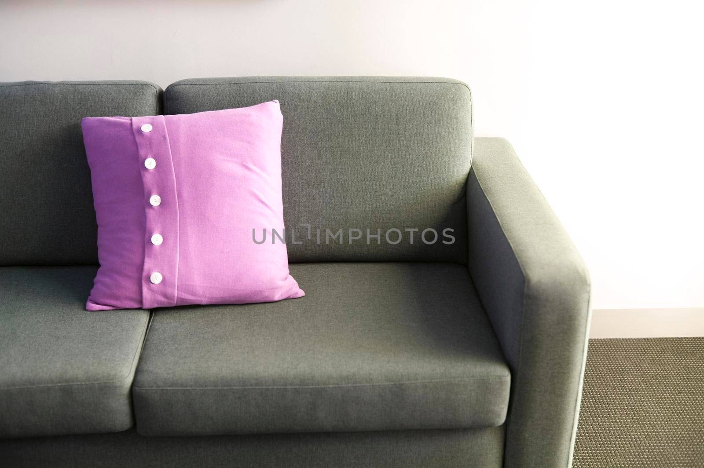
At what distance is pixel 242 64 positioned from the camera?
2.01m

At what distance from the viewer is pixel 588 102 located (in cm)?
206

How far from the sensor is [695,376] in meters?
2.04

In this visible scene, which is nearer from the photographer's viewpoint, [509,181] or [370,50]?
[509,181]

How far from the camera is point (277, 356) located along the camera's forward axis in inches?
54.7

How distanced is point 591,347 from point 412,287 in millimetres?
903

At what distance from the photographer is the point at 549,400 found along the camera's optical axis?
4.53 feet

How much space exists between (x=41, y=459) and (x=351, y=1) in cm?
152

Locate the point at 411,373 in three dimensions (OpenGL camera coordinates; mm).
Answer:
(127, -301, -1350)

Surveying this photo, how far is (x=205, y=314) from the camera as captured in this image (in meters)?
1.56

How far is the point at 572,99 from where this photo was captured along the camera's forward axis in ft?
6.75

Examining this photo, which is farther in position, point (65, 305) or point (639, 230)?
point (639, 230)

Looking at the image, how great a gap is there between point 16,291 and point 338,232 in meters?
0.87

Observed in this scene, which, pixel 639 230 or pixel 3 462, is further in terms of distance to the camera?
pixel 639 230

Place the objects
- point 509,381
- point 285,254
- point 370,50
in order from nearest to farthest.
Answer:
point 509,381 < point 285,254 < point 370,50

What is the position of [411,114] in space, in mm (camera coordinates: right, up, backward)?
(167, 338, -1772)

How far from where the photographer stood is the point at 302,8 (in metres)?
1.95

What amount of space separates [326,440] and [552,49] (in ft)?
4.57

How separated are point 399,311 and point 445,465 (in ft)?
1.23

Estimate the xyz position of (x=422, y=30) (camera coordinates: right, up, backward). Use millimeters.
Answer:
(223, 647, -1988)

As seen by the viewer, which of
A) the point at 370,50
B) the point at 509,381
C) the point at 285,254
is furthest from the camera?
the point at 370,50

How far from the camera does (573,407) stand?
4.61ft

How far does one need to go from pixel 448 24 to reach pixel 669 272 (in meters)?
1.20
